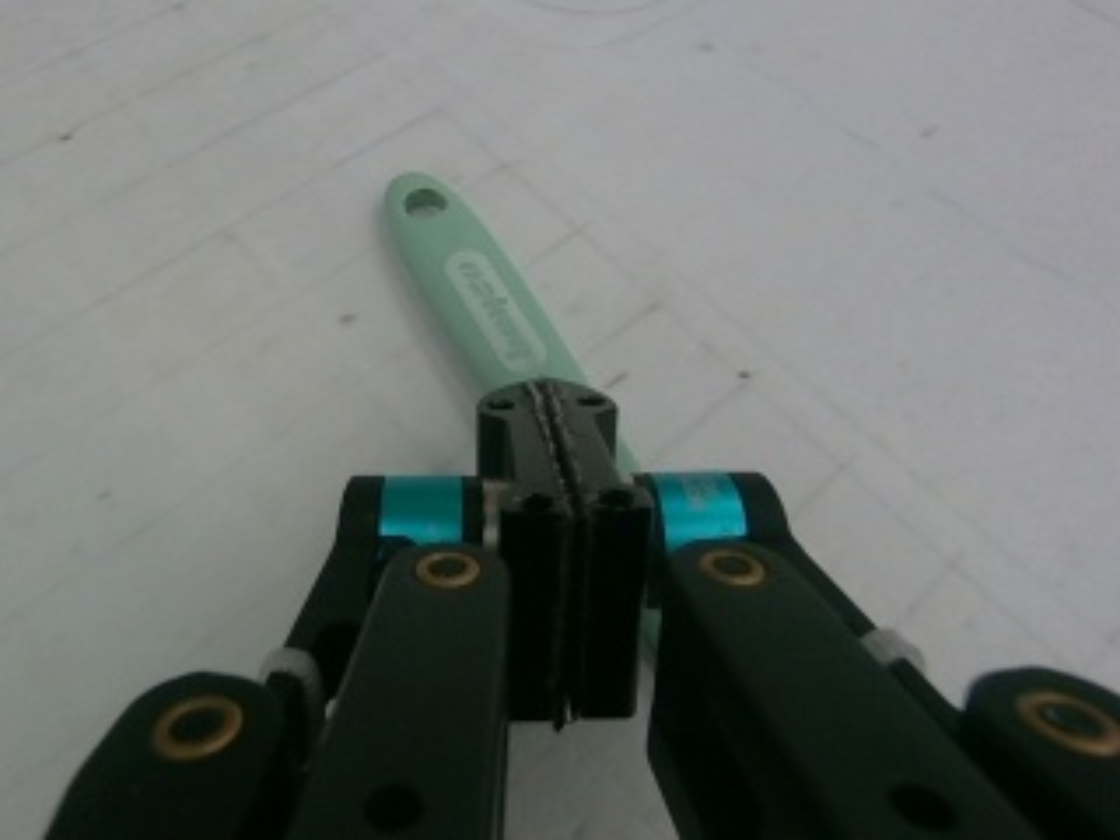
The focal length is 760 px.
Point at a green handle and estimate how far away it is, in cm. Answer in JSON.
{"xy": [481, 288], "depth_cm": 11.9}
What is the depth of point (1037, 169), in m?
0.143
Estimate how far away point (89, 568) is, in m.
0.104
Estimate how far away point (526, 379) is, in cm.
9.7
